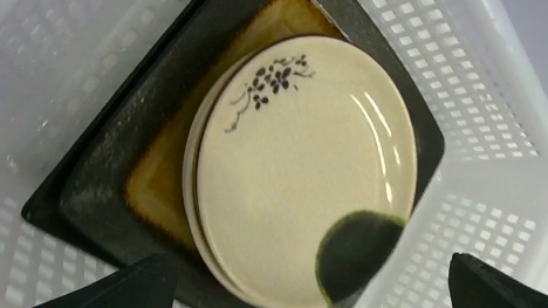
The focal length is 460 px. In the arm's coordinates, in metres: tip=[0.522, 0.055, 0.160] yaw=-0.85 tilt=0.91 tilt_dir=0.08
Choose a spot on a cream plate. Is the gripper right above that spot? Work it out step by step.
Cream plate: at (303, 171)
Where the gripper would land: (206, 219)
Gap right in the image ≈ 0.060 m
Gap up in the image ≈ 0.018 m
Image right, in the arm's axes = (cos(yaw), sin(yaw)) = (cos(-0.85), sin(-0.85)) = (0.660, -0.751)
Image up, in the arm's axes = (-sin(yaw), cos(yaw)) = (0.751, 0.660)
Move = gap right * image right + gap up * image up = 0.060 * (0.660, -0.751) + 0.018 * (0.751, 0.660) = (0.053, -0.033) m
New position = tip + move = (0.522, 0.055) + (0.053, -0.033) = (0.575, 0.022) m
Distance to move = sqrt(0.053^2 + (-0.033)^2) = 0.062 m
Lined up (within 0.02 m)? 0.062 >= 0.02, so no
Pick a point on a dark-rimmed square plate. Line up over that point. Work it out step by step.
Dark-rimmed square plate: at (104, 200)
Where the gripper would land: (206, 219)
Gap right in the image ≈ -0.040 m
Gap up in the image ≈ 0.011 m
Image right, in the arm's axes = (cos(yaw), sin(yaw)) = (cos(-0.85), sin(-0.85)) = (0.660, -0.751)
Image up, in the arm's axes = (-sin(yaw), cos(yaw)) = (0.751, 0.660)
Move = gap right * image right + gap up * image up = -0.040 * (0.660, -0.751) + 0.011 * (0.751, 0.660) = (-0.018, 0.037) m
New position = tip + move = (0.522, 0.055) + (-0.018, 0.037) = (0.504, 0.092) m
Distance to move = sqrt((-0.018)^2 + 0.037^2) = 0.041 m
Lined up before moving (within 0.02 m)? 0.041 >= 0.02, so no
